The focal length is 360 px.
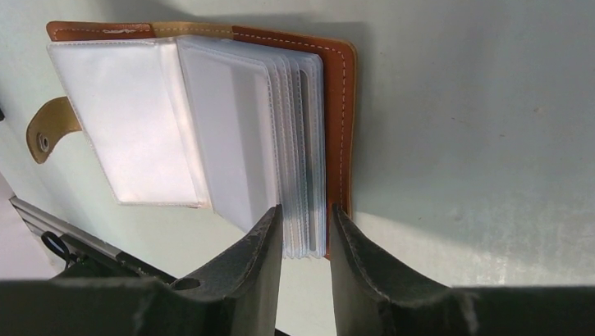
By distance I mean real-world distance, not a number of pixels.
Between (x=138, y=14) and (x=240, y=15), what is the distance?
69mm

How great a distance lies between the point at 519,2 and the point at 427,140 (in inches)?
1.83

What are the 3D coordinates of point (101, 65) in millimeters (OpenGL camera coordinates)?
(-90, 47, -166)

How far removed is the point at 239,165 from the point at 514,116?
10.8 centimetres

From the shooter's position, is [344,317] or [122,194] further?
[122,194]

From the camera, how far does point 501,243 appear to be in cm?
11.9

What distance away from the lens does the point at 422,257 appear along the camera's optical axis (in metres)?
0.144

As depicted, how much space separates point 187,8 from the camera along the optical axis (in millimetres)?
156

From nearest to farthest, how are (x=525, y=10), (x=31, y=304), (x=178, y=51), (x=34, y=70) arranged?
(x=31, y=304) → (x=525, y=10) → (x=178, y=51) → (x=34, y=70)

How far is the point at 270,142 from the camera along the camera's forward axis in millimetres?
137

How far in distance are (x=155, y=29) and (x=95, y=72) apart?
3.6cm

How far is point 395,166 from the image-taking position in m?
0.131

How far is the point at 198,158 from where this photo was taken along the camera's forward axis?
18.7 cm

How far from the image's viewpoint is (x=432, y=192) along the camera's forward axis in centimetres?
12.7

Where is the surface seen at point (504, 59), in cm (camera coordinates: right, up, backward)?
(5.6, 2.9, -9.4)

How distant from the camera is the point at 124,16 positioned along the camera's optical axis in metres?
0.186

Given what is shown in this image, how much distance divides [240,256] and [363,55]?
0.075 m

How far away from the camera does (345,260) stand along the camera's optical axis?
9.1 centimetres

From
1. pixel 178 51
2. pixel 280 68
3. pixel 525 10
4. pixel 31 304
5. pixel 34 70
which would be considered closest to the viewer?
pixel 31 304

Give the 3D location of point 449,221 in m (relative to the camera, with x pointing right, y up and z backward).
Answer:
(0.056, -0.020, -0.128)

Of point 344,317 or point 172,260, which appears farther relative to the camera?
point 172,260

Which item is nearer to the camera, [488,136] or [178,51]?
[488,136]

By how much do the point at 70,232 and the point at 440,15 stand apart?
0.515 meters
